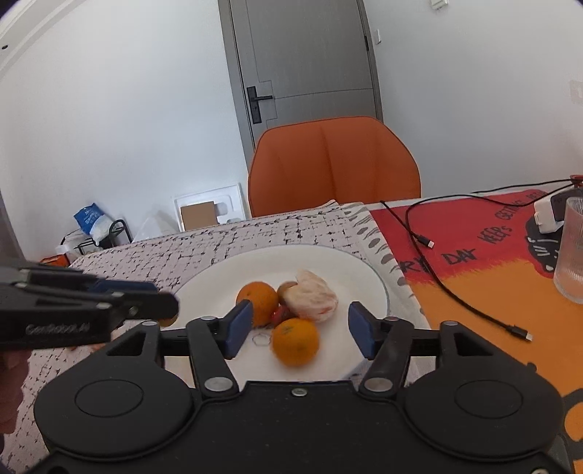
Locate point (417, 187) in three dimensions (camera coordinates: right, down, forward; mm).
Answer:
(327, -149, 699)

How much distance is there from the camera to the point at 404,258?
32.8 centimetres

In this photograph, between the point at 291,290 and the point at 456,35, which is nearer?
the point at 291,290

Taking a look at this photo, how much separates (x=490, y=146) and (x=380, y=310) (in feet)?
2.598

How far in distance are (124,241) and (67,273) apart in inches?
77.27

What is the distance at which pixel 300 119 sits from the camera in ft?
5.023

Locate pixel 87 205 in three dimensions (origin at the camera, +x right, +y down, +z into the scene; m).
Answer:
(-1.656, -0.282, 1.643)

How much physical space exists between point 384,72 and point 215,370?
1675mm

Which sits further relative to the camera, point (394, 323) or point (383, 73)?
point (383, 73)

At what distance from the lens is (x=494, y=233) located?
13.26 inches

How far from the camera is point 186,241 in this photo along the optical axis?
0.473 meters

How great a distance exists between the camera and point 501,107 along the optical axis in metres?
0.550

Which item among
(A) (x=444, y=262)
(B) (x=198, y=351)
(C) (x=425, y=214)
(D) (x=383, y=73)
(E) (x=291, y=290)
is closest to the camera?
(B) (x=198, y=351)

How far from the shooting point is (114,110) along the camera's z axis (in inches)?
54.60

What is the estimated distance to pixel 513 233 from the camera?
32.6cm

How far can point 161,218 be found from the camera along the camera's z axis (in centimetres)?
171.4

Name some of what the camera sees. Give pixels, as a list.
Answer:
- black cable (437, 274)

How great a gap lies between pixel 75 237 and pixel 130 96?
1.137 m
